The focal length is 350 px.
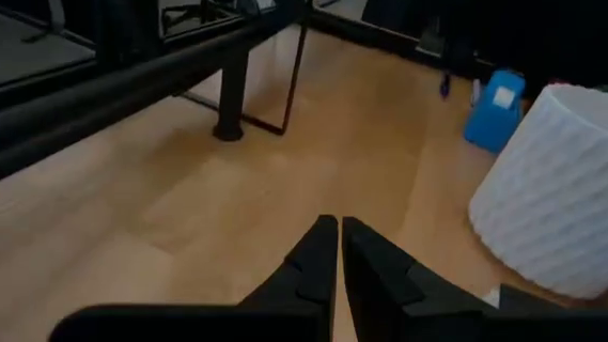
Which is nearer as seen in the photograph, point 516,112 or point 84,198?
point 84,198

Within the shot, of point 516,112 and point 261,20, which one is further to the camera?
point 516,112

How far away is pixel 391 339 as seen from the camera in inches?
2.44

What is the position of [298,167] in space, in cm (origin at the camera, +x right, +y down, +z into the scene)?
(-0.5, -0.4, 32.6)

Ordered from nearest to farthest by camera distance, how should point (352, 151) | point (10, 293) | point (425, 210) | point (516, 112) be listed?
point (10, 293), point (425, 210), point (352, 151), point (516, 112)

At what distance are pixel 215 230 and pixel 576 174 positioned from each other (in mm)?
243

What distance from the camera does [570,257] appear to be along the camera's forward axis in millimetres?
235

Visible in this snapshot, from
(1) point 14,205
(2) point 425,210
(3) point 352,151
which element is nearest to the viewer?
(1) point 14,205

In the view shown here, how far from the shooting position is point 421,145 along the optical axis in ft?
1.317

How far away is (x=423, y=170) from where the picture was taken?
361 mm

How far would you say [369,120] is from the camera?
424 millimetres

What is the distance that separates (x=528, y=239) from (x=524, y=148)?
0.067 meters

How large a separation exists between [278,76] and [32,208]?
0.325 meters

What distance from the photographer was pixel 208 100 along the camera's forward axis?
0.390 meters

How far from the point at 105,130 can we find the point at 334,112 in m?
0.247

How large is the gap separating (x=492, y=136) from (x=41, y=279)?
45.7cm

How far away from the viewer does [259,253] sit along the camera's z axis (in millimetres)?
242

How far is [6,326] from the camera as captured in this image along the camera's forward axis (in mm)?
176

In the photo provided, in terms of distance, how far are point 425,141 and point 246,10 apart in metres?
0.255

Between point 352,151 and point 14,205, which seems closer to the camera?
point 14,205

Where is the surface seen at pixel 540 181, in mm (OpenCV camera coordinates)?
(162, 7, 235)

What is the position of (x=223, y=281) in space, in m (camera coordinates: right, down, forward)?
(-0.051, 0.071, 0.220)

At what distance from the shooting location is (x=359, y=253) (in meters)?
0.081
